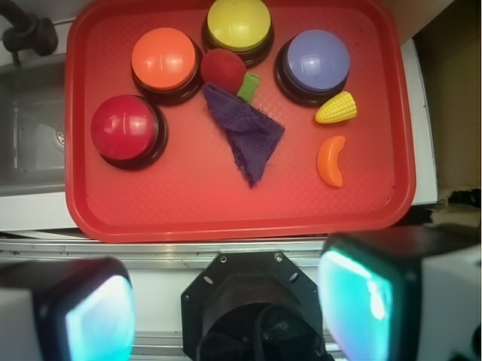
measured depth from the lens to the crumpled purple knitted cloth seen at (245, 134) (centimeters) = 27.3
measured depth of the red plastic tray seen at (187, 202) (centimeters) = 28.9
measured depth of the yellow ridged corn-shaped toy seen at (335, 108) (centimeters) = 27.1
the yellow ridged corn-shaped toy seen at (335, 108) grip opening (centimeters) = 2.6
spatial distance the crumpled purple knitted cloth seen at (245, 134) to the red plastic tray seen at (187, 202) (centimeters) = 10.2
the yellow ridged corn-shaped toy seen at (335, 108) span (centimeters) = 4.6
